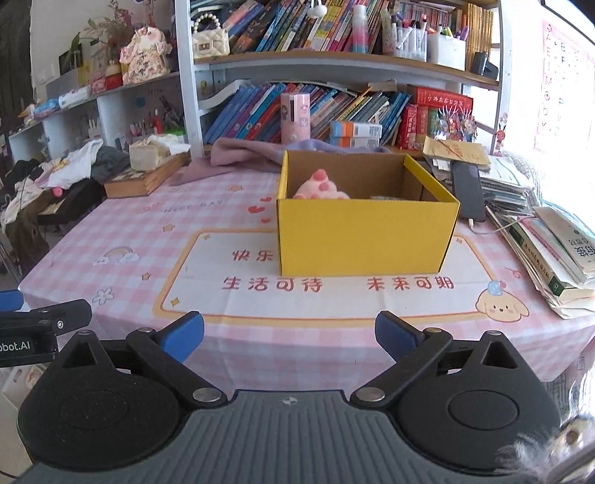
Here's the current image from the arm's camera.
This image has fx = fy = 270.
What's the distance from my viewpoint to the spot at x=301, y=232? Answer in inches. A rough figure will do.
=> 14 inches
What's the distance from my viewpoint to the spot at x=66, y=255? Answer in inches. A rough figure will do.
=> 17 inches
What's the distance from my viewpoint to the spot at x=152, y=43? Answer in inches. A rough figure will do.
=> 23 inches
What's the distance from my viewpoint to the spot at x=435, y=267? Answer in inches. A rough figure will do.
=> 15 inches
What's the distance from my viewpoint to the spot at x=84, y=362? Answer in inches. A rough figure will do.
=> 3 inches
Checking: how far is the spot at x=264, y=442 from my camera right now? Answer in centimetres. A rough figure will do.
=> 4 centimetres
